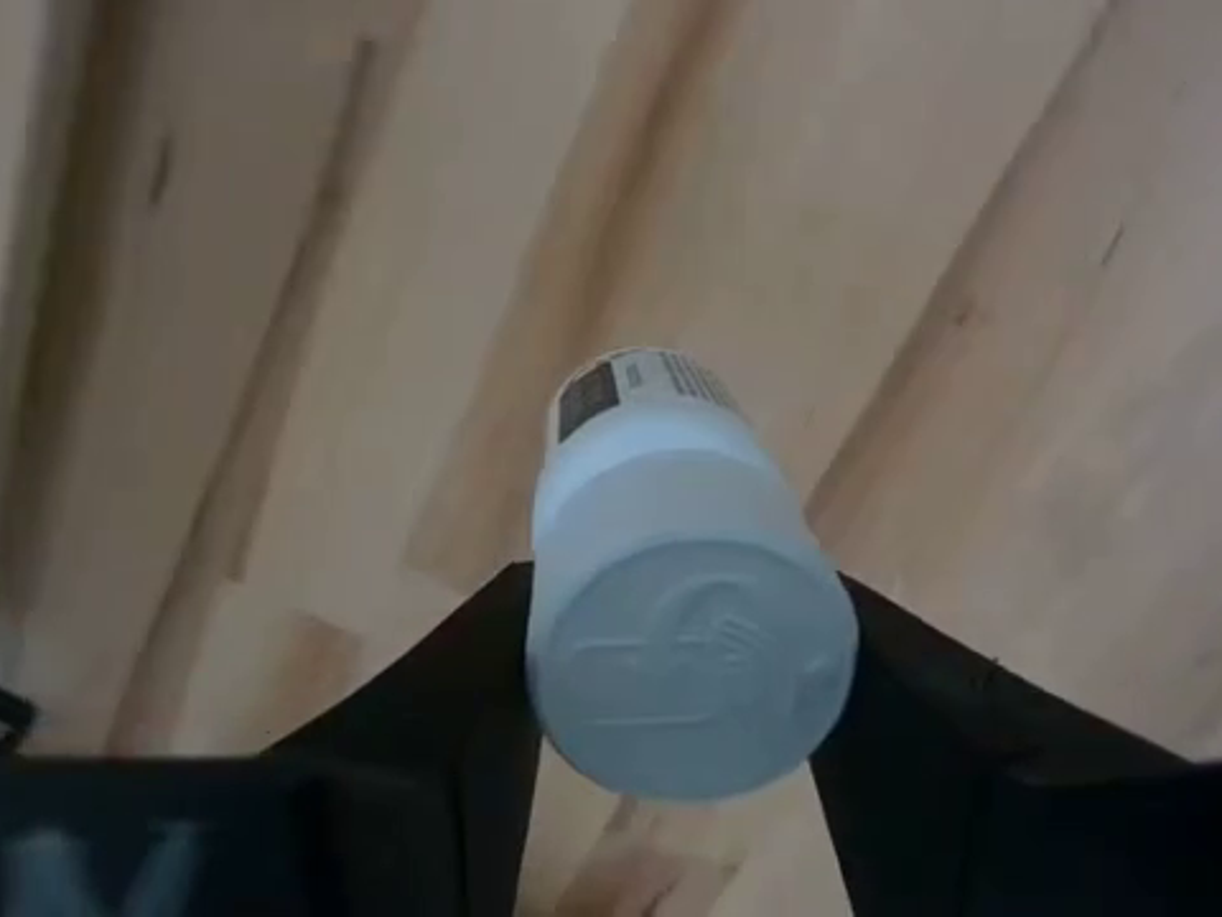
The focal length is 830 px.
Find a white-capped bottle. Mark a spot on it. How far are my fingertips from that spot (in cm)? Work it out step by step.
Where the fingertips would meet: pixel (678, 610), depth ≈ 11.0 cm
White-capped bottle: pixel (673, 604), depth ≈ 7.8 cm
Forward = object depth - fingertip depth = 7.8 - 11.0 = -3.2 cm
Right of the fingertips ≈ -0.3 cm
Down from the fingertips ≈ -0.6 cm
Total distance = sqrt(forward^2 + right^2 + down^2) = sqrt((-3.2)^2 + (-0.3)^2 + (-0.6)^2) = 3.3 cm
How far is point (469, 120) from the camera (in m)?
0.19
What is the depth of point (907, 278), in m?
0.20
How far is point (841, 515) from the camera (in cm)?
22.0
